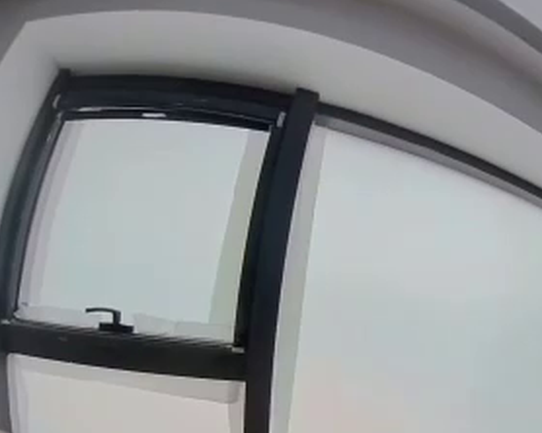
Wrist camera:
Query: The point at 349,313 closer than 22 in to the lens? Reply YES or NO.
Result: NO
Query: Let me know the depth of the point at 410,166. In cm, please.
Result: 110.8
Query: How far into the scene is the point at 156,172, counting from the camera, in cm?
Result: 109.1
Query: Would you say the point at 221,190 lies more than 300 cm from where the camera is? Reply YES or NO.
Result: NO
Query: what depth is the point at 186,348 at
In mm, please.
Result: 873
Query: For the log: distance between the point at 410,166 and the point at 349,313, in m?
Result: 0.623
